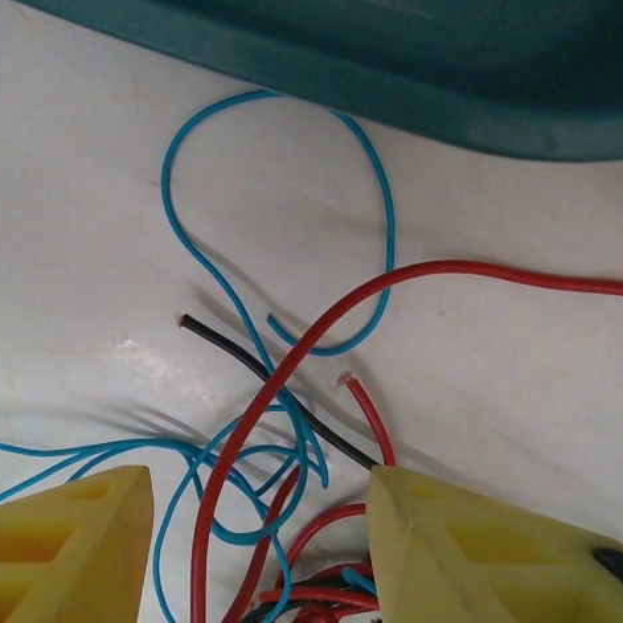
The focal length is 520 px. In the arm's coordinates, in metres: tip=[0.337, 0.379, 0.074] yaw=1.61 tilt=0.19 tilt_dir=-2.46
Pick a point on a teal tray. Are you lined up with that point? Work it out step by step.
Teal tray: pixel (521, 73)
Where the gripper would land: (278, 386)
Error right in the image ≈ 0.051 m
Error up in the image ≈ 0.074 m
Image right, in the arm's axes = (cos(yaw), sin(yaw)) = (cos(1.61), sin(1.61)) = (-0.039, 0.999)
Image up, in the arm's axes = (-sin(yaw), cos(yaw)) = (-0.999, -0.039)
Move = error right × image right + error up × image up = 0.051 × (-0.039, 0.999) + 0.074 × (-0.999, -0.039) = (-0.076, 0.048) m
New position = tip + move = (0.337, 0.379) + (-0.076, 0.048) = (0.261, 0.427) m
Distance to move = √((-0.076)² + 0.048²) = 0.090 m
Lined up (within 0.02 m)? 0.090 ≥ 0.02, so no
